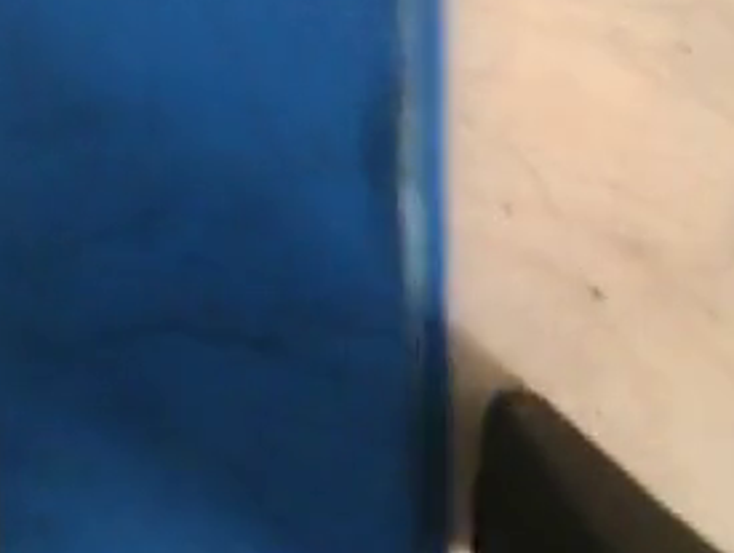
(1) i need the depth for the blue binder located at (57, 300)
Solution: 11.7cm
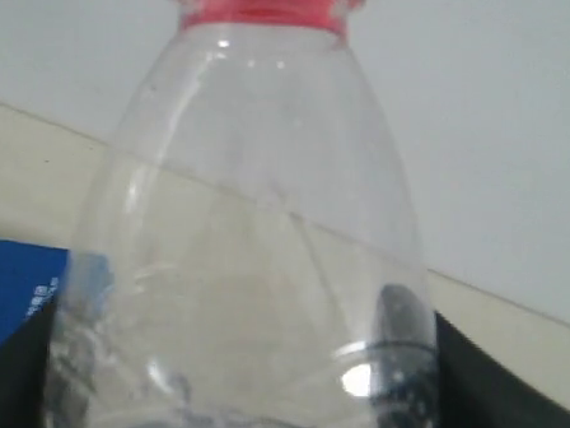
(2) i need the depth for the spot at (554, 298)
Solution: 32.0cm
